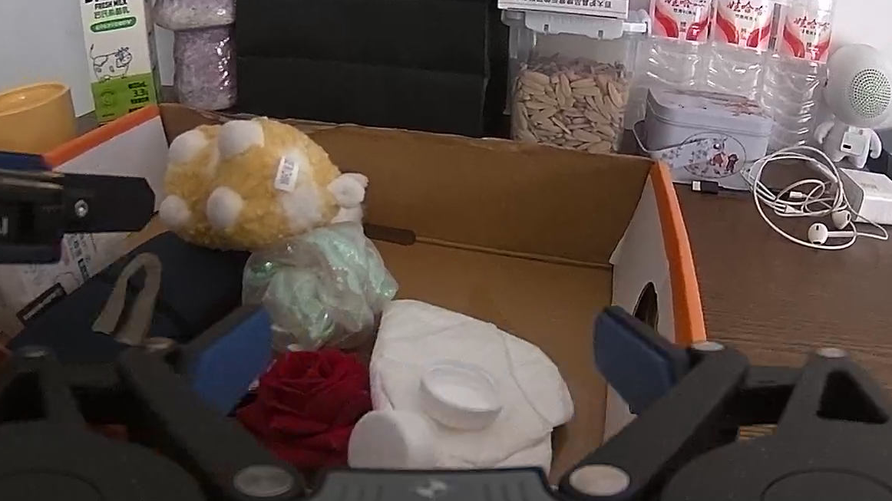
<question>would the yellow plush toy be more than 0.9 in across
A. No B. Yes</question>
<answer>B</answer>
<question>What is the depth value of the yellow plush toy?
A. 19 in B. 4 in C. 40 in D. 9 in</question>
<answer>D</answer>
